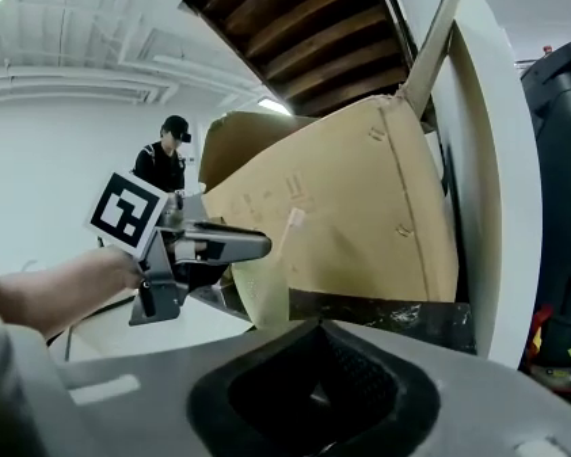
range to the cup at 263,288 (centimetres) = 27.7
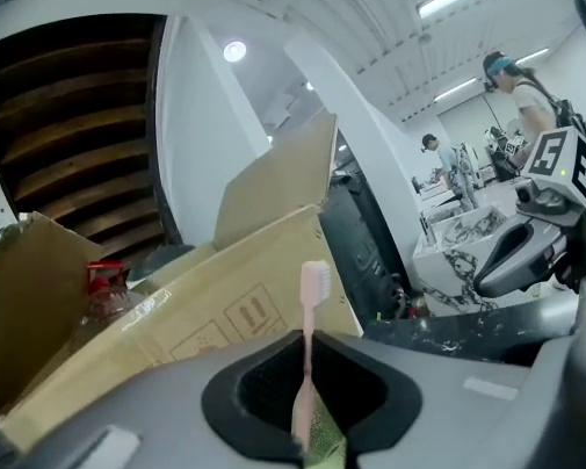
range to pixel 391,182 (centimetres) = 102.1
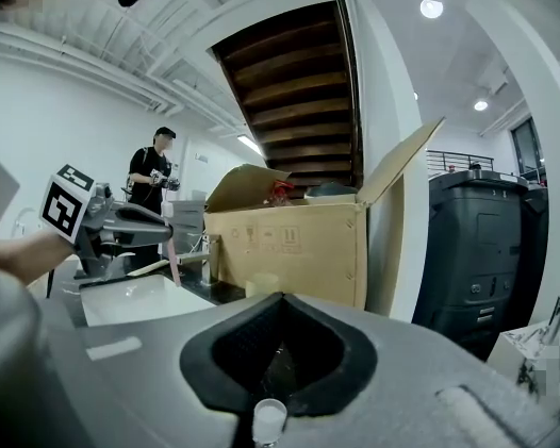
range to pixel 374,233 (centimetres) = 105.3
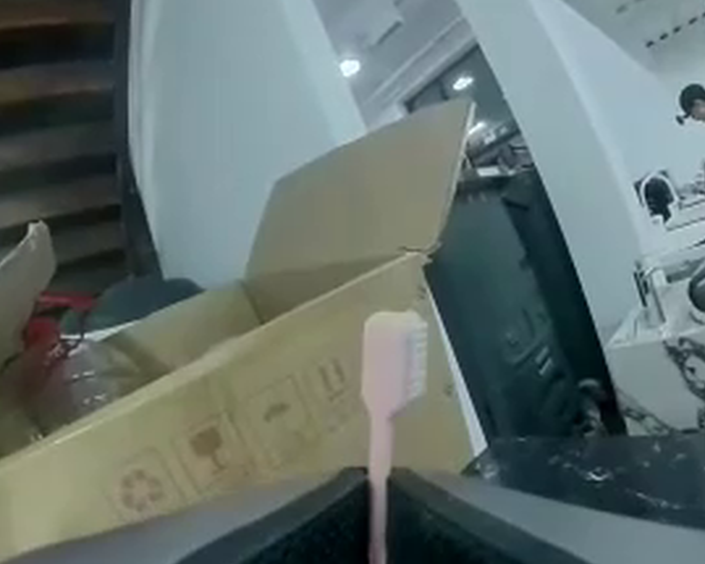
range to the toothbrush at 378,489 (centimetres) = 10.6
